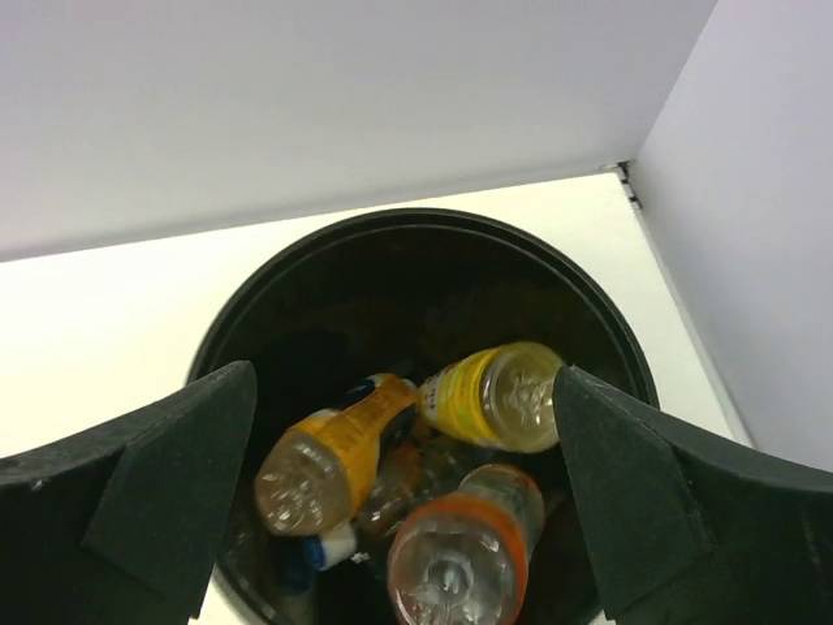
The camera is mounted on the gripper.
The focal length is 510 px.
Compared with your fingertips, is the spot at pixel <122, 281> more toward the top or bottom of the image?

top

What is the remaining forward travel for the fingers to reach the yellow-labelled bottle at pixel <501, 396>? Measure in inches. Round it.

roughly 3 in

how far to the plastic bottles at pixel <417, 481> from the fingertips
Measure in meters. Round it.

roughly 0.26 m

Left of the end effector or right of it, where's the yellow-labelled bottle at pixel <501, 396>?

right

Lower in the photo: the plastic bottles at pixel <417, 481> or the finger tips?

the plastic bottles at pixel <417, 481>

